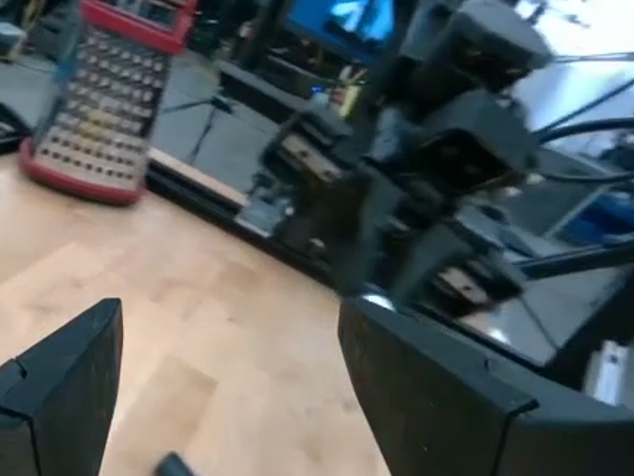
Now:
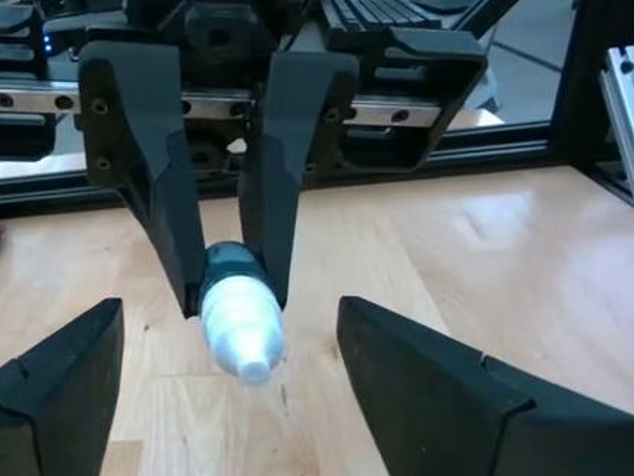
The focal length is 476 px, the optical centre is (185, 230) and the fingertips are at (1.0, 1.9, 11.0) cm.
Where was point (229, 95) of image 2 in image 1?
[400, 225]
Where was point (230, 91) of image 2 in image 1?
[402, 223]
